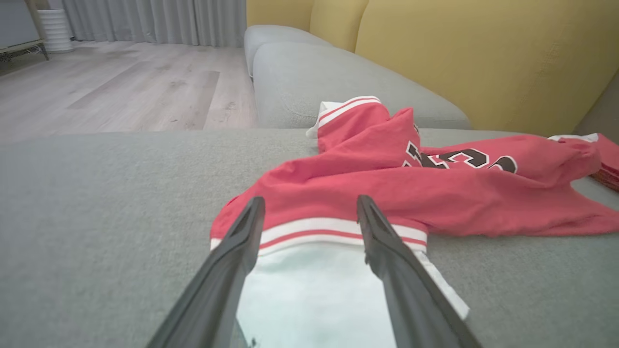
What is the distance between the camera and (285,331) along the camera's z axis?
128 mm

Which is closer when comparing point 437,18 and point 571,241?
point 571,241

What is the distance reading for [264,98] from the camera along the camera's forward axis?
30.28 inches

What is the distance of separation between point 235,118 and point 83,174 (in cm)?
112.2

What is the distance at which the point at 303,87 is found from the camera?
24.51 inches

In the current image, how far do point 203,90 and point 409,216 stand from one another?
5.691 ft

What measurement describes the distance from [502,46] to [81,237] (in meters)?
0.904

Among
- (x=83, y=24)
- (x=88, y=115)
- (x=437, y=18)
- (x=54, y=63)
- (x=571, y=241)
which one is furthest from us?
(x=83, y=24)

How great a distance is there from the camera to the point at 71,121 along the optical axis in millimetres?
1067

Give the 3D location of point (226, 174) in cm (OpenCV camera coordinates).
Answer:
(-8.3, -1.0, 23.6)

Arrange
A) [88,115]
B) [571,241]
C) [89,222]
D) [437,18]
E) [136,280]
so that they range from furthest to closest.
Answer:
[88,115], [437,18], [571,241], [89,222], [136,280]

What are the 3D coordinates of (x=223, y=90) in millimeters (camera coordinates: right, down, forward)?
(-592, -651, 1616)

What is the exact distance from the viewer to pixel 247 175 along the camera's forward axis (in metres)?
0.237

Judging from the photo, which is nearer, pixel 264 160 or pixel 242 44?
pixel 264 160

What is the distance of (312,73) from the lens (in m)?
0.714

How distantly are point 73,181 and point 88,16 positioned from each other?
12.611ft

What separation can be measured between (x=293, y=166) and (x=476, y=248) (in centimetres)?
16.2

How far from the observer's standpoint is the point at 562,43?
1.639 feet

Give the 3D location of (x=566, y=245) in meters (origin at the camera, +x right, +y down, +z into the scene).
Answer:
(0.234, 0.055, 0.203)

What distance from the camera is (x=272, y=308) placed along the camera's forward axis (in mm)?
137

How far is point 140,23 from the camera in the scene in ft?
8.936

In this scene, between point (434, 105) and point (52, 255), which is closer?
point (52, 255)

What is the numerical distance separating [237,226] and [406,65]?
112.2 cm
